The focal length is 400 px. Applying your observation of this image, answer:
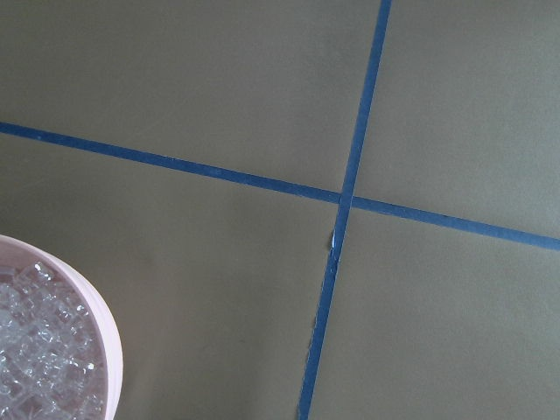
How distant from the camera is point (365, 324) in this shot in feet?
1.143

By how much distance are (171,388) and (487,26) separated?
17.29 inches

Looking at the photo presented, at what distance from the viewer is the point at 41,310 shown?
308 millimetres

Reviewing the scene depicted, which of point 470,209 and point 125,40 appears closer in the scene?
point 470,209

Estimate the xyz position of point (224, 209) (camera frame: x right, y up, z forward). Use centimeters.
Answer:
(-5.1, -0.1, 36.4)

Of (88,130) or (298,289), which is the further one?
(88,130)

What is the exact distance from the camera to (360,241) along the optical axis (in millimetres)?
358

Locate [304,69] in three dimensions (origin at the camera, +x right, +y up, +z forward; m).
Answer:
(0.023, 0.131, 0.382)

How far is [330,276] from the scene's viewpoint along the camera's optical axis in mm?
355

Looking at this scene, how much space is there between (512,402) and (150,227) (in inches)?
13.55

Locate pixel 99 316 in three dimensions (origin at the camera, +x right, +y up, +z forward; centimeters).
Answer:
(-12.0, -7.1, 26.8)

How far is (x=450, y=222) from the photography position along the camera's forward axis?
36.0cm

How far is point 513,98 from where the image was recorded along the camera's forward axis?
37.5 centimetres

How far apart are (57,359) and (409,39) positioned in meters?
0.407

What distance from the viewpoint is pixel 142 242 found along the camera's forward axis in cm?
36.1

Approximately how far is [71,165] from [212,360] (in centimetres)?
21.7

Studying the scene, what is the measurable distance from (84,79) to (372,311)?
0.341 meters

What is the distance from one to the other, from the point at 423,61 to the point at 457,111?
57 mm

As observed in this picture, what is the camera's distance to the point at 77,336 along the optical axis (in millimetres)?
306

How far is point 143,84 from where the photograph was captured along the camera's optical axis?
0.382 metres
